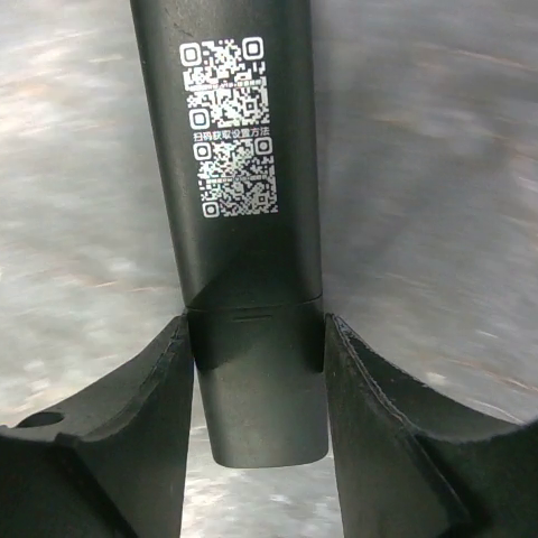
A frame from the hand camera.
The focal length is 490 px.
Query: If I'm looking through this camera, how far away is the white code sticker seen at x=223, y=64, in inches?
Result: about 4.3 in
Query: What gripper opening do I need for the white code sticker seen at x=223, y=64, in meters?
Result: about 0.018 m
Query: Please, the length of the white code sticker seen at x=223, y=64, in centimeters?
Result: about 4.1 cm
